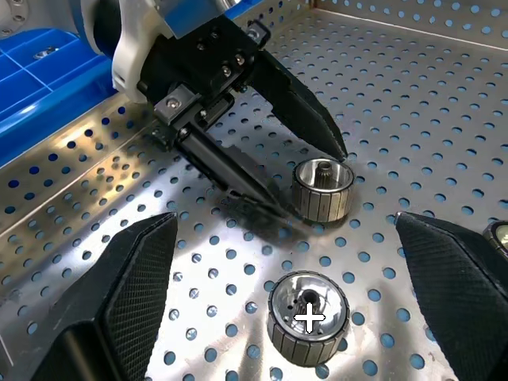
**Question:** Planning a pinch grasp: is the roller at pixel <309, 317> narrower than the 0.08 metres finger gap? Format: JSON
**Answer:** {"estimate": true}

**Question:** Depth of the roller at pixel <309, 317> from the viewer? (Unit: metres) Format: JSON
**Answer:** {"estimate_m": 0.136}

